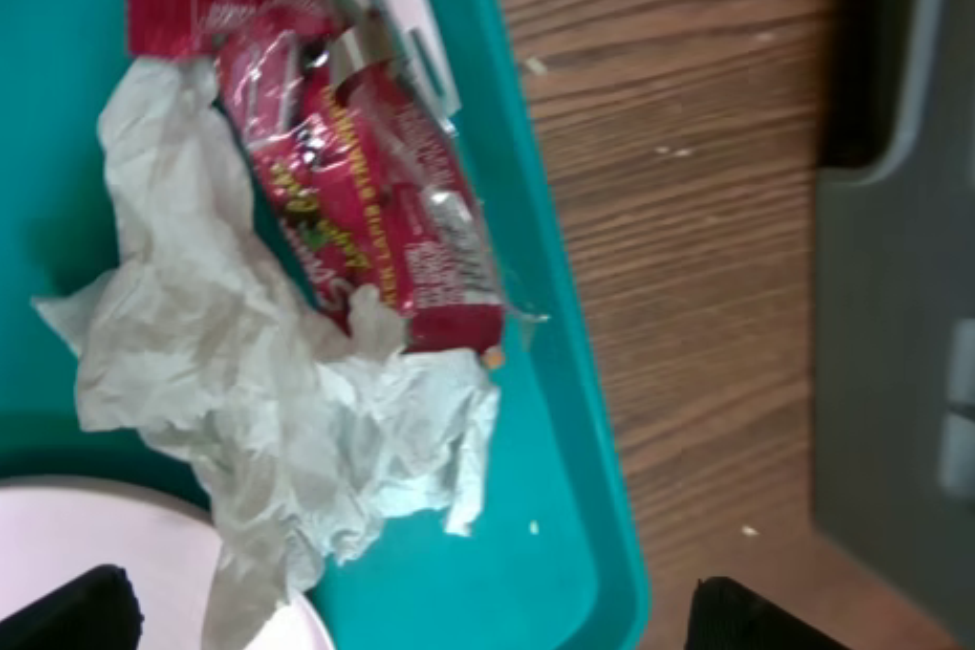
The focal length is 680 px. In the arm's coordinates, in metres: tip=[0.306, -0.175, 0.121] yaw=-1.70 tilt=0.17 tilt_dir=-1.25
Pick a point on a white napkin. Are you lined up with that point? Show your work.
White napkin: pixel (326, 430)
Going straight down, the gripper lands at: (359, 376)
Offset right in the image: about -0.009 m
Offset up in the image: about -0.017 m
Image right, in the arm's axes = (cos(yaw), sin(yaw)) = (cos(-1.70), sin(-1.70)) = (-0.129, -0.992)
Image up, in the arm's axes = (-sin(yaw), cos(yaw)) = (0.992, -0.129)
Move = offset right * image right + offset up * image up = -0.009 * (-0.129, -0.992) + (-0.017) * (0.992, -0.129) = (-0.016, 0.011) m
Goal = tip + move = (0.306, -0.175) + (-0.016, 0.011) = (0.290, -0.164) m
Distance to move = sqrt((-0.016)^2 + 0.011^2) = 0.019 m
Lined up (within 0.02 m)? 0.019 < 0.02, so yes
